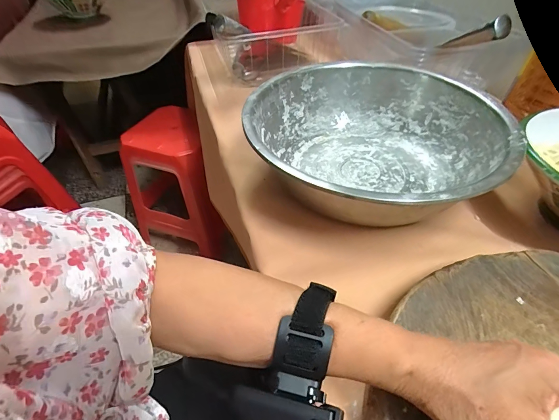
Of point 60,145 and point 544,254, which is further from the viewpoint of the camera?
point 60,145

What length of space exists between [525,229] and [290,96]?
38.9 centimetres

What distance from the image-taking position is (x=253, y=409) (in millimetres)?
212

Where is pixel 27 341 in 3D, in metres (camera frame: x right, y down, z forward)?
(-0.126, 0.066, 0.154)

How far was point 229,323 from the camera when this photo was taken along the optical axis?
0.657ft

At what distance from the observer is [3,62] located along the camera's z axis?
86.1 cm

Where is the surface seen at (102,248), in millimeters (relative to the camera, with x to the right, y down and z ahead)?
(-105, 23, 183)

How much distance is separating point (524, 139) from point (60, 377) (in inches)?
19.08

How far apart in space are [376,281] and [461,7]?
797 mm

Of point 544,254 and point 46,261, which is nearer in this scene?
point 46,261

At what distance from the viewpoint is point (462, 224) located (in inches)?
15.69

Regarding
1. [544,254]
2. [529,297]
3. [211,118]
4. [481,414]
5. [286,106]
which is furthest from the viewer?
[211,118]

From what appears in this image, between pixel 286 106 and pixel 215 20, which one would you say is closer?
pixel 286 106

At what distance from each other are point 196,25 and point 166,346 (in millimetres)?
904

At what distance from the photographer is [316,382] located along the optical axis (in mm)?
210

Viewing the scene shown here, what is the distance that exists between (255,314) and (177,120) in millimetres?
971

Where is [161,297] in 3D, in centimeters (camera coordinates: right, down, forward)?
(-7.9, 5.9, 20.6)

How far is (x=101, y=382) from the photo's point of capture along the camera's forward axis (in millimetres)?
197

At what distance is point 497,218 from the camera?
411 millimetres

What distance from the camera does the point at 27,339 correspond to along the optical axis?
0.15 m

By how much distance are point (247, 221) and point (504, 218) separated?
1.128 feet

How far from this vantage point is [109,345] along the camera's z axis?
0.19 m

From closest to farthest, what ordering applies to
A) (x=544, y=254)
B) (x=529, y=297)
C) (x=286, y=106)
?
1. (x=529, y=297)
2. (x=544, y=254)
3. (x=286, y=106)
